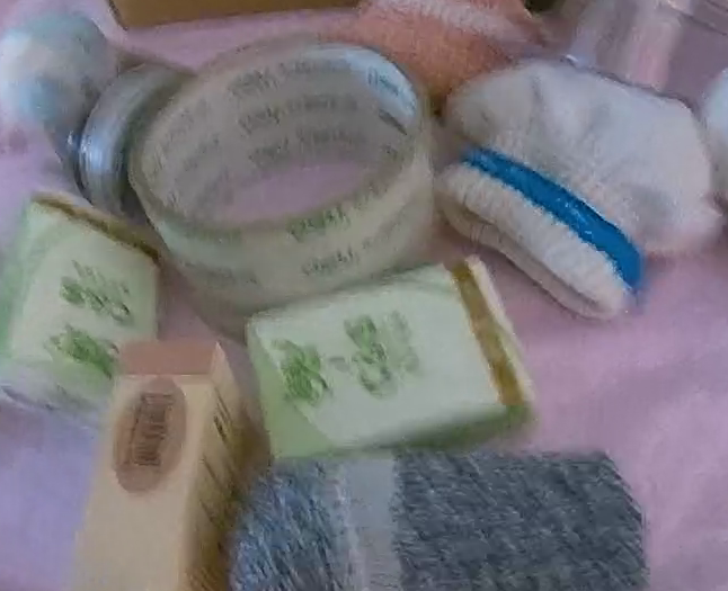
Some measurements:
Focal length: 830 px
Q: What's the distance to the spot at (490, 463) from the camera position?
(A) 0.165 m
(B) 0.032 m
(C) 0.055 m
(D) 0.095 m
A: A
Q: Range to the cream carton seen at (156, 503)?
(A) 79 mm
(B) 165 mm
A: B
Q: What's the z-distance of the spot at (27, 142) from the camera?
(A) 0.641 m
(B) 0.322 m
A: B
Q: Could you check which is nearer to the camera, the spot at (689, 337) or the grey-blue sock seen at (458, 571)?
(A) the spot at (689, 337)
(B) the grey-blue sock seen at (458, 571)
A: B
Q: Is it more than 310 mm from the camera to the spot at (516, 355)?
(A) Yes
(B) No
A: B
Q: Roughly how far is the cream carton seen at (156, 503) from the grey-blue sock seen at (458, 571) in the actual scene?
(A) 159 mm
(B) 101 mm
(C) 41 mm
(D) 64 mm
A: D
